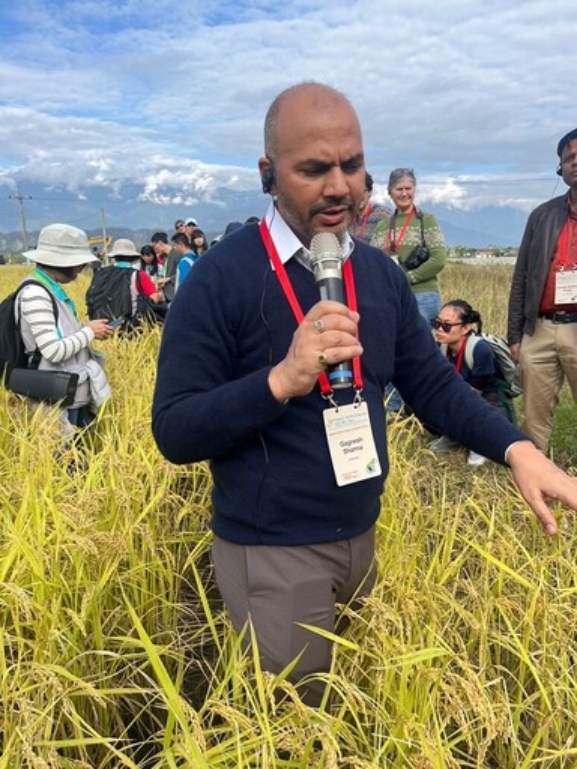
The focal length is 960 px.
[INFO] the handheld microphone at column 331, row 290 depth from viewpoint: 1.6 m.
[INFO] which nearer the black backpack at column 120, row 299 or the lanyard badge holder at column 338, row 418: The lanyard badge holder.
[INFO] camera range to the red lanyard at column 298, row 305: 1.7 m.
